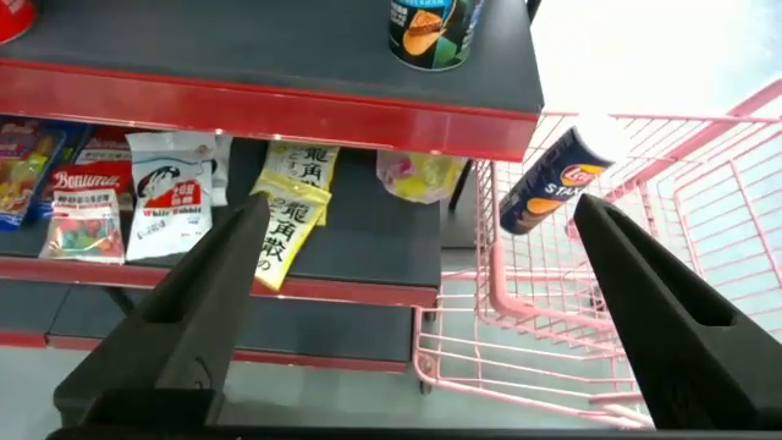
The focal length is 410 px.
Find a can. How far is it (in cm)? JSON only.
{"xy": [433, 23], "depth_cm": 26.7}
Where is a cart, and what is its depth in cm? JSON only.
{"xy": [501, 341], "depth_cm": 115.2}
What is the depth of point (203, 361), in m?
0.08
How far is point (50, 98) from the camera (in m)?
0.29
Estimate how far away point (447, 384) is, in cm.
97.2
